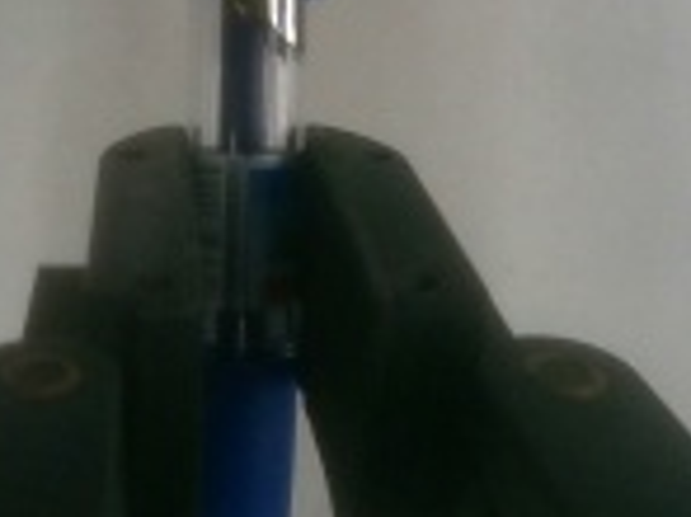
* **viewer distance to the spot at 246,383:** 3.6 inches
* **the spot at 387,279 or the spot at 425,49 farther away:** the spot at 425,49
* **camera range to the spot at 138,86:** 6.5 inches
* **the spot at 39,171 observed depth:** 6.2 inches
